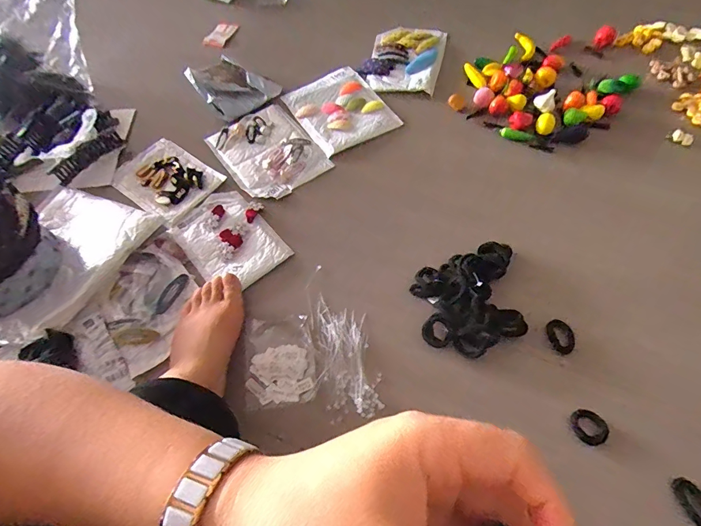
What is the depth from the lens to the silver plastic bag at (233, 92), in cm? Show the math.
Opposite edges: (187, 67), (237, 120)
Physical size parallel to the image plane ≈ 13.7 cm
Size in pixels = √((237 − 187)² + (120 − 67)²) = 73 px
Focal length ≈ 400 px
Depth = focal length × physical size ÷ size in pixels = 400 × 13.7 ÷ 73 = 75.1 cm
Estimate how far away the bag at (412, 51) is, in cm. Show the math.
Opposite edges: (371, 58), (443, 58)
Physical size parallel to the image plane ≈ 14.6 cm
Size in pixels = 443 − 371 = 72 px
Depth = focal length × physical size ÷ size in pixels = 400 × 14.6 ÷ 72 = 81.1 cm
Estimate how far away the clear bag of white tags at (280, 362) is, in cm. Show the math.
Opposite edges: (282, 319), (281, 404)
Physical size parallel to the image plane ≈ 10.8 cm
Size in pixels = √((282 − 281)² + (404 − 319)²) = 85 px
Depth = focal length × physical size ÷ size in pixels = 400 × 10.8 ÷ 85 = 50.8 cm
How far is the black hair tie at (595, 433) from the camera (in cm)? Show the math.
Opposite edges: (571, 413), (606, 441)
Physical size parallel to the image plane ≈ 5.0 cm
Size in pixels = √((606 − 571)² + (441 − 413)²) = 45 px
Depth = focal length × physical size ÷ size in pixels = 400 × 5.0 ÷ 45 = 44.4 cm
